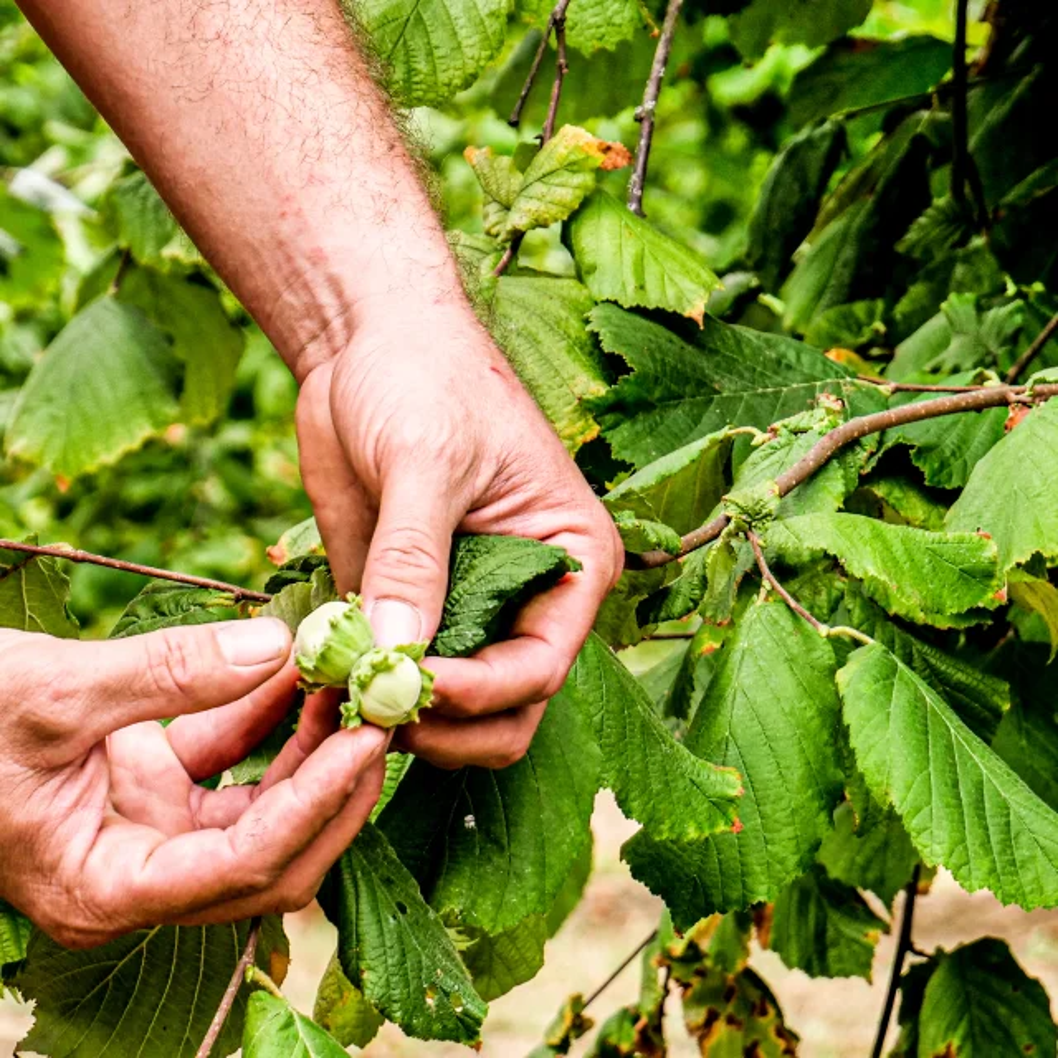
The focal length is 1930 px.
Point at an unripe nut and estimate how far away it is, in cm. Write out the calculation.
Position in the image: (331, 643)
Opposite edges: (306, 688), (357, 599)
Size in the image = sqrt((357 - 306)**2 + (688 - 599)**2) = 103 px
Physical size ~ 2.5 cm
Depth = focal length * physical size / size in the image = 1930 * 2.5 / 103 = 46.8 cm
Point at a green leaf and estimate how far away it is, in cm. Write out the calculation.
Position in the image: (771, 761)
Opposite edges: (688, 926), (804, 622)
Size in the image = sqrt((804 - 688)**2 + (926 - 622)**2) = 325 px
Physical size ~ 9.3 cm
Depth = focal length * physical size / size in the image = 1930 * 9.3 / 325 = 55.2 cm
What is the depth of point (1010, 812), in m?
0.532
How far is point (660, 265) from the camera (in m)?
0.684
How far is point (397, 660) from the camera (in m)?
0.469
